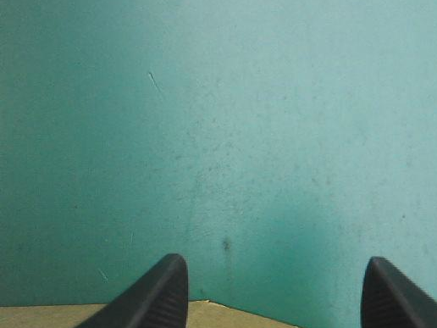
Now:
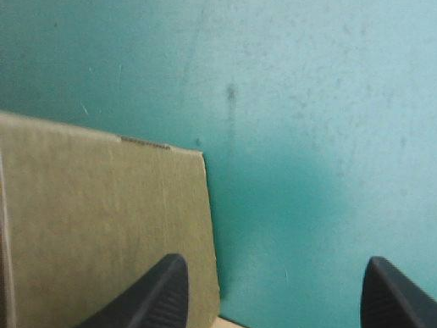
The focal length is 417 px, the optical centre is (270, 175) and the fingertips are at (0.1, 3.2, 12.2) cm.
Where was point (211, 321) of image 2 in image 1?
out of view
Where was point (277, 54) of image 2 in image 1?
[261, 208]
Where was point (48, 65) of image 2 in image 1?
[71, 241]
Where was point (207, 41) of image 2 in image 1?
[203, 204]
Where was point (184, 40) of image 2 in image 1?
[183, 206]
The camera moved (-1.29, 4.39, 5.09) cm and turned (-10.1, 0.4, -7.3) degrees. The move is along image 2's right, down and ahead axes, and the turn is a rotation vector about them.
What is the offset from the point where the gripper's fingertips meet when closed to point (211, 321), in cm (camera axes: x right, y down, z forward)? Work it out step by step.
In image 1: out of view, so can't triangulate
Depth by eye ~ 26.8 cm
Right of the camera = (x - centre x) * depth / focal length = (211 - 270) * 26.8 / 417 = -3.8 cm
Down from the camera = (y - centre y) * depth / focal length = (321 - 175) * 26.8 / 417 = 9.4 cm
Offset = (right, down, depth) - fingertips = (-3.8, 9.4, 26.8) - (0.1, 3.2, 12.2) = (-3.9, 6.2, 14.6) cm
If I closed now, would that point be between the fingertips? no
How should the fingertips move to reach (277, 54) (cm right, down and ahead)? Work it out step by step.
In image 1: (261, 208)
Lens distortion: small
Corrected for the turn = (261, 208) rotated by (10.1, -0.4, 7.3) degrees = (259, 133)
Shift in y = 133 - 54 = 79 px
Pixels from centre = 133 - 175 = -42 px
Depth = (focal length * move down - pixels from centre * move ahead) / shift = (417 * 4.39 - (-42) * 5.09) / 79 = (1830.63 - (-213.78)) / 79 = 2044.41 / 79 = 25.9 cm
Right of the camera = (x - centre x) * depth / focal length = (277 - 270) * 25.9 / 417 = 0.4 cm
Down from the camera = (y - centre y) * depth / focal length = (54 - 175) * 25.9 / 417 = -7.5 cm
Offset = (right, down, depth) - fingertips = (0.4, -7.5, 25.9) - (0.1, 3.2, 12.2) = (0.3, -10.7, 13.7) cm
If I closed now, would that point be between the fingertips? no
